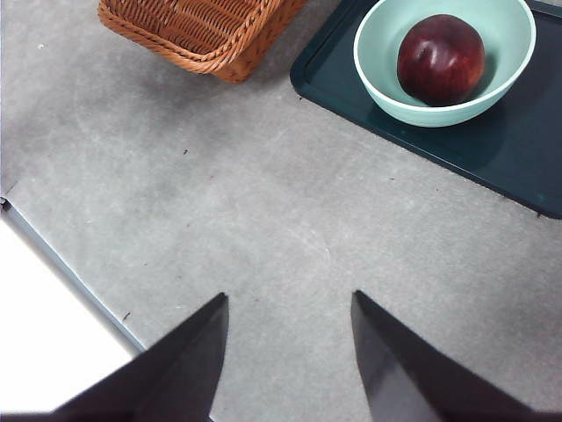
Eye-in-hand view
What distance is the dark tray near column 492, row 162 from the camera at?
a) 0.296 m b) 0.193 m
a) 0.296 m
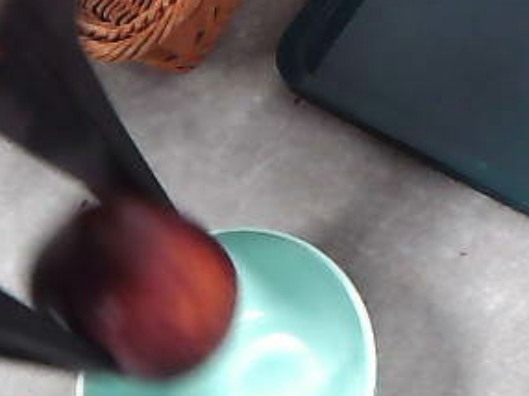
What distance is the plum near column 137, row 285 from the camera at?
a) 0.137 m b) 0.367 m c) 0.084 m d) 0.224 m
d) 0.224 m
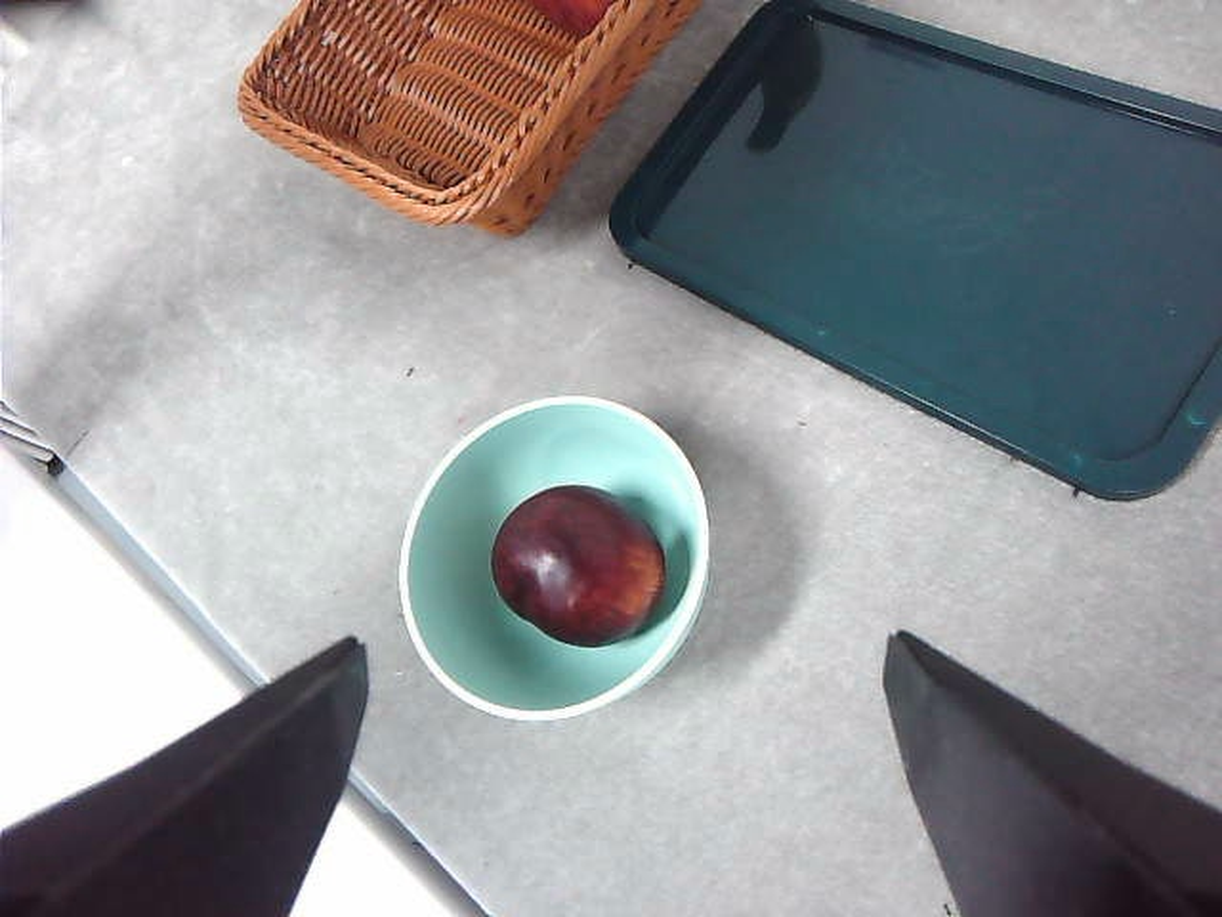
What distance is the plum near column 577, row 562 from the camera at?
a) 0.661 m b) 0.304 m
b) 0.304 m
